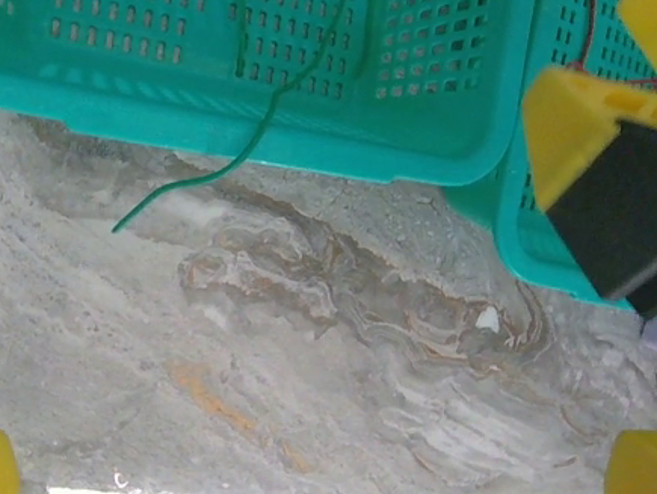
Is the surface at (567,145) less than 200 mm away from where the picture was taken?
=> Yes.
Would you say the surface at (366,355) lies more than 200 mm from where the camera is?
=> Yes.
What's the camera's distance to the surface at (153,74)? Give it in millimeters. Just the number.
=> 316
